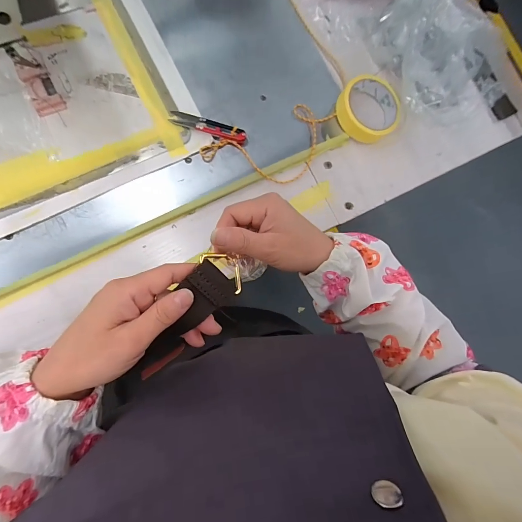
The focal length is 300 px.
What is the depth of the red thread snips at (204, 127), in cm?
40.9
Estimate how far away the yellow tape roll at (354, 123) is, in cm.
44.1
